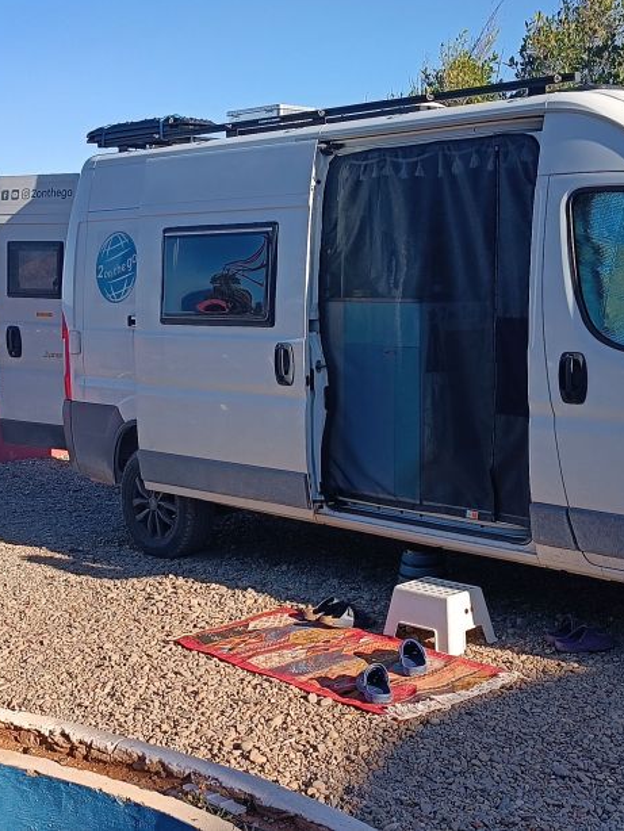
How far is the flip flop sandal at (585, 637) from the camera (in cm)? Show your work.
Opposite edges: (547, 639), (613, 639)
Actual size ~ 32.1 cm
Apparent size = 613 - 547 = 66 px
Focal length ~ 1250 px
Depth = focal length * actual size / apparent size = 1250 * 32.1 / 66 = 608.0 cm
